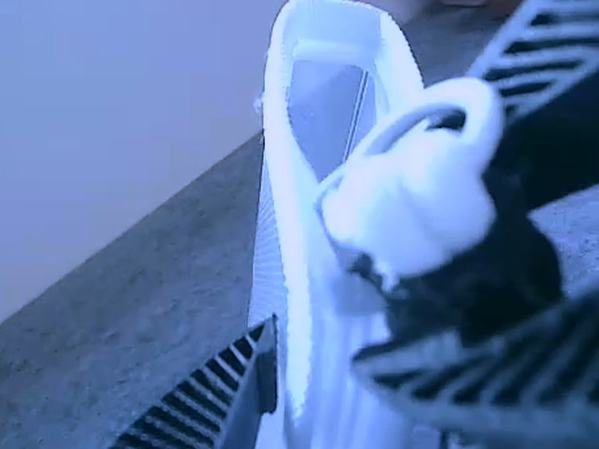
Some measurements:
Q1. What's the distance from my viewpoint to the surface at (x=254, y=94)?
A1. 0.536 m

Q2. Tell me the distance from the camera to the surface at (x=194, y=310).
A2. 0.396 m

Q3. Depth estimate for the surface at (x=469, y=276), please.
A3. 0.079 m

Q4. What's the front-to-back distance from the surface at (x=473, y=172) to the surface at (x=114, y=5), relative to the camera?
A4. 0.367 m

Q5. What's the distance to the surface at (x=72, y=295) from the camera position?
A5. 0.460 m

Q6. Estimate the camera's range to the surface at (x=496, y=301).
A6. 0.081 m

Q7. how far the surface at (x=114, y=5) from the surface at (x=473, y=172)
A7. 0.429 m

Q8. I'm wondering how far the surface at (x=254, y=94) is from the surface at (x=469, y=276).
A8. 0.478 m

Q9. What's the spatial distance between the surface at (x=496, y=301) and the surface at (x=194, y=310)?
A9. 0.333 m

